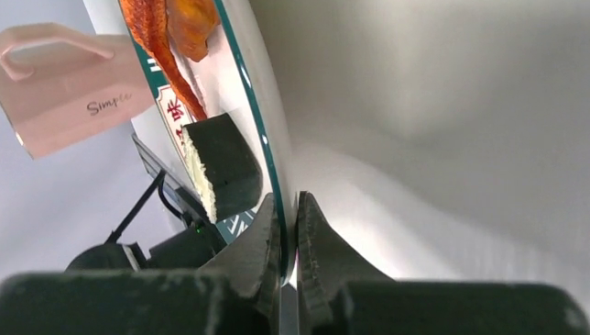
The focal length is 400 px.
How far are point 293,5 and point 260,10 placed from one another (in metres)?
0.023

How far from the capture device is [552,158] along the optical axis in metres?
0.086

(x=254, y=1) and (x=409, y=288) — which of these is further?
(x=254, y=1)

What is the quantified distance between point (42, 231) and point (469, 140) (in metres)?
0.685

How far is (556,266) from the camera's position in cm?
9.7

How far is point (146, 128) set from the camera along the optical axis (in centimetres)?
50.5

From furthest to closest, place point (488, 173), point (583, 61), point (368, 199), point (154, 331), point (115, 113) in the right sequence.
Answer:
1. point (115, 113)
2. point (368, 199)
3. point (488, 173)
4. point (583, 61)
5. point (154, 331)

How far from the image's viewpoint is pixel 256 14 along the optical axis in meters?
0.160

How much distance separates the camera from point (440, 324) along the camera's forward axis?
0.104 feet

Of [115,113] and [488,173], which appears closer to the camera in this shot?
[488,173]

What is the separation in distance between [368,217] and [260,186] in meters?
0.051

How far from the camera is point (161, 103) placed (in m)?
0.260

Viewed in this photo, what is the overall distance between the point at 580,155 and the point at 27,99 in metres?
0.320

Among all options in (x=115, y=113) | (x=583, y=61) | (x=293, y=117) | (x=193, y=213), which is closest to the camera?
(x=583, y=61)

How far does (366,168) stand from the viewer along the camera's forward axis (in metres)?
0.144

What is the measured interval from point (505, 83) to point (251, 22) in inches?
2.45

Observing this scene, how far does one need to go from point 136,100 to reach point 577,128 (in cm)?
31.8

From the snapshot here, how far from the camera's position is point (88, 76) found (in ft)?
0.979

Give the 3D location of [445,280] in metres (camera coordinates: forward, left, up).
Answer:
(0.135, -0.051, -0.038)

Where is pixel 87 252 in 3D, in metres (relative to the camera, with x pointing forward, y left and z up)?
(0.368, 0.193, -0.079)

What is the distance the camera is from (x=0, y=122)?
1.752 feet

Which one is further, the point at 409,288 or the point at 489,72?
the point at 489,72

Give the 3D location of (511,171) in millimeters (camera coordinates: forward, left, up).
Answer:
(95, -52, -1)
